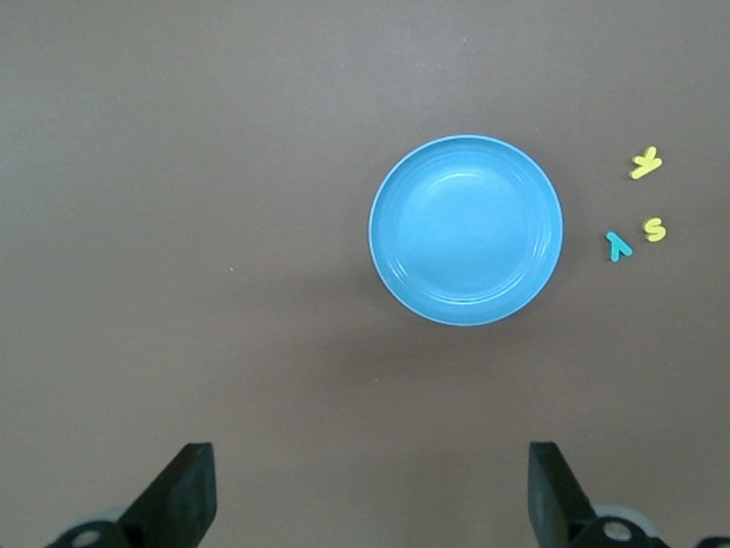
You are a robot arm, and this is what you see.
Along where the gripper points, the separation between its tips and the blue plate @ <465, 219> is 0.40 metres.
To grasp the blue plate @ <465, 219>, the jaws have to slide right.
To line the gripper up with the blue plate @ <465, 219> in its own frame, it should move 0.07 metres to the right and 0.06 metres up.
